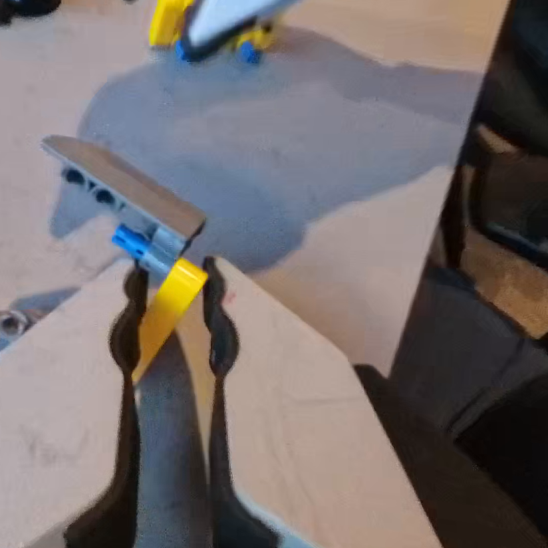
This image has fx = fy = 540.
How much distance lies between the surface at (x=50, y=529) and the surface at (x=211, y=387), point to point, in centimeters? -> 11.2 cm.
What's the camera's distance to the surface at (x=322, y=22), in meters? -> 0.293 m.
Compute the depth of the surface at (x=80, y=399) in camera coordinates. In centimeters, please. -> 8.1 cm.
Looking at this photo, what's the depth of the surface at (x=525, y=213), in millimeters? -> 365 mm.
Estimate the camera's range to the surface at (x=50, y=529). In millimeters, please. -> 61 mm.
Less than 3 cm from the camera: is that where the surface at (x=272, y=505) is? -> No.
